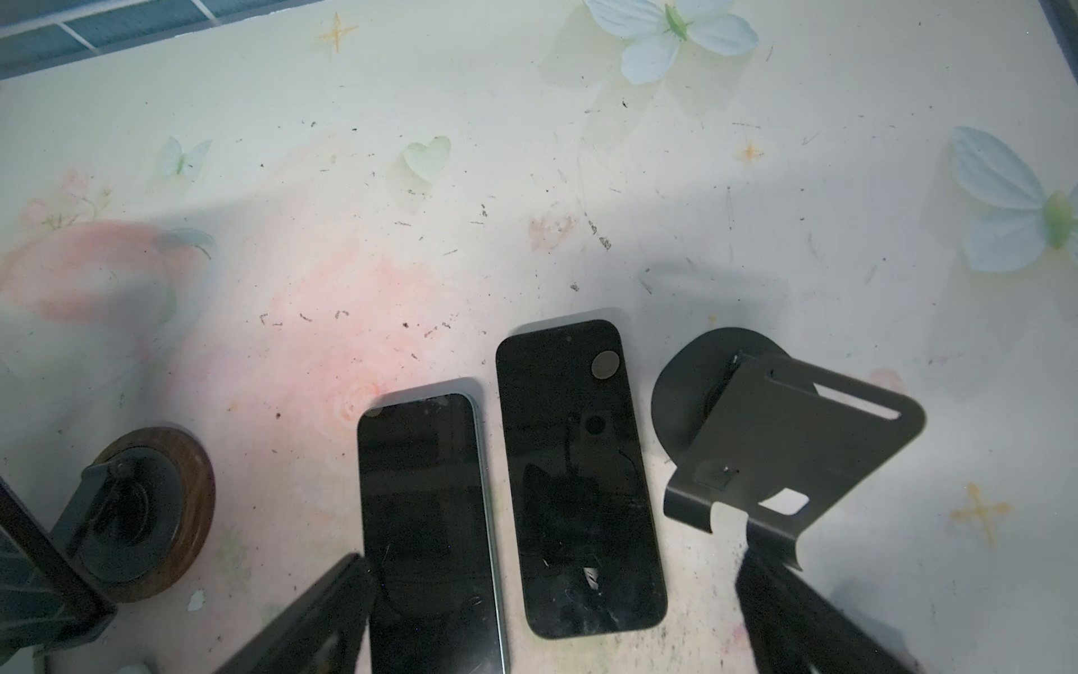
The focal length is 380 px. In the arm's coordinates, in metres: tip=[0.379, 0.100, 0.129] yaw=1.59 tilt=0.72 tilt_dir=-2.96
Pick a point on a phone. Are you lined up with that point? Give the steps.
Phone: at (578, 485)
Spot straight below the gripper: (574, 508)
Offset right in the image ~ 0.002 m
Offset up in the image ~ 0.011 m
Image right, in the arm's axes = (cos(yaw), sin(yaw)) = (cos(1.59), sin(1.59)) = (-0.019, 1.000)
Image up, in the arm's axes = (-sin(yaw), cos(yaw)) = (-1.000, -0.019)
Move = offset right * image right + offset up * image up = 0.002 * (-0.019, 1.000) + 0.011 * (-1.000, -0.019) = (-0.011, 0.002) m
Target = tip + move = (0.379, 0.100) + (-0.011, 0.002) = (0.368, 0.102) m
Distance to move = sqrt((-0.011)**2 + 0.002**2) = 0.011 m
Lined up (within 0.02 m)? 0.011 < 0.02, so yes
